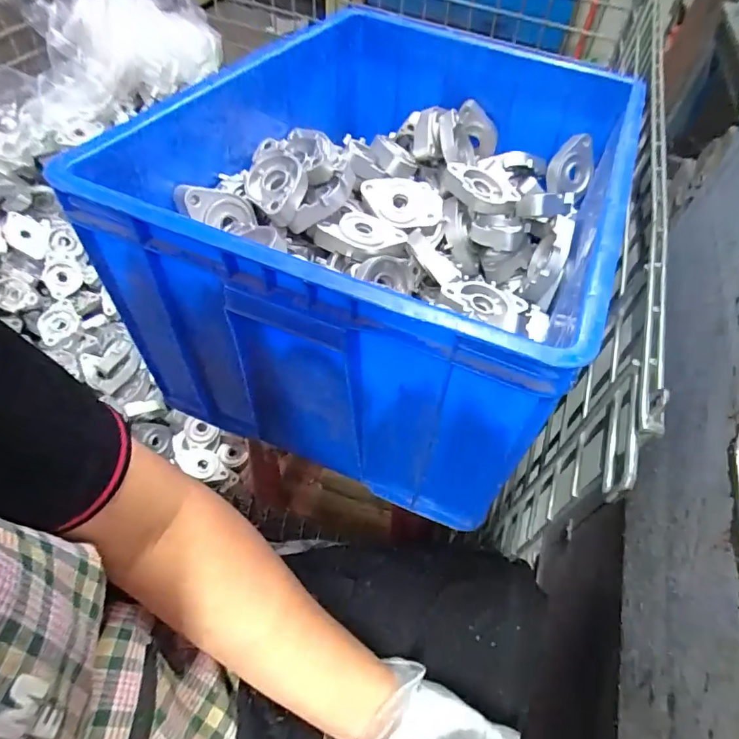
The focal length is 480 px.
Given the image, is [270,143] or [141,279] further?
[270,143]

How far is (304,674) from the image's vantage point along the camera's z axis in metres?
0.355

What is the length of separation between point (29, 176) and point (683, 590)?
1.307 meters

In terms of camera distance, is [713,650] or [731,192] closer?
[713,650]

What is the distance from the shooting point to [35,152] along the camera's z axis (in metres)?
1.052

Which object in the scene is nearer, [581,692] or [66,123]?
[581,692]

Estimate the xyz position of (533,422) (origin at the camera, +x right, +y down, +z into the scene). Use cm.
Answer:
(12.1, 3.9, 34.1)

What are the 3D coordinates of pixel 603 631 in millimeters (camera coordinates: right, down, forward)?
(334, 371, 656)

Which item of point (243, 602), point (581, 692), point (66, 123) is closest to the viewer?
point (243, 602)

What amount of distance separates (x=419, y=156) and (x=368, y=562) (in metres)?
0.514

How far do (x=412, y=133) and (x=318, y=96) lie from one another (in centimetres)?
13.1

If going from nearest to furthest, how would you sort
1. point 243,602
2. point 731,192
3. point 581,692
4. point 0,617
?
point 0,617
point 243,602
point 731,192
point 581,692

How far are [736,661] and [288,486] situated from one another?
887 millimetres

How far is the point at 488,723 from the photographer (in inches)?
15.20

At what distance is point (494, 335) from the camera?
11.32 inches

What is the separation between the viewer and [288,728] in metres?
0.363

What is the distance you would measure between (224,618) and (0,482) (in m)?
0.175

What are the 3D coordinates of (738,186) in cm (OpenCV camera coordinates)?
(32.2, -15.8, 39.2)

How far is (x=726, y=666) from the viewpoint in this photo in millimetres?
233

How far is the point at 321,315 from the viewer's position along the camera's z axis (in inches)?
13.37

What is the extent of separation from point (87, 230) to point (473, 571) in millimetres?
439

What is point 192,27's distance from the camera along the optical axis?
1.098 meters

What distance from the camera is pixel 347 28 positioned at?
24.56 inches
